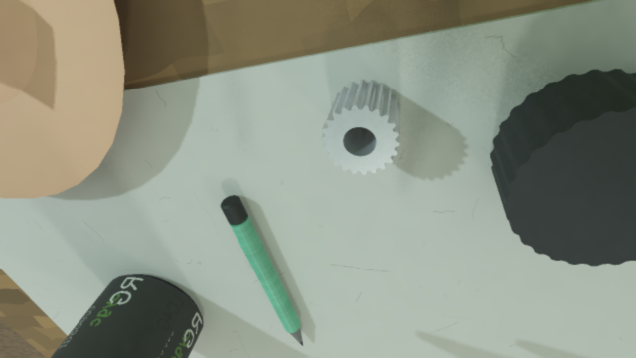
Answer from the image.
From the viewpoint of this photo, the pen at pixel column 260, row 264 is 19.0 centimeters away.
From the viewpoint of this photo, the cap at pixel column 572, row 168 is 10.8 centimeters away.
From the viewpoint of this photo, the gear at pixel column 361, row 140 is 13.5 centimeters away.
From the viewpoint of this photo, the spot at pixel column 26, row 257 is 24.8 centimeters away.
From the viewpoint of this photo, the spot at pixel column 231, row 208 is 17.1 centimeters away.
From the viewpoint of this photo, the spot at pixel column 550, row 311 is 18.2 centimeters away.
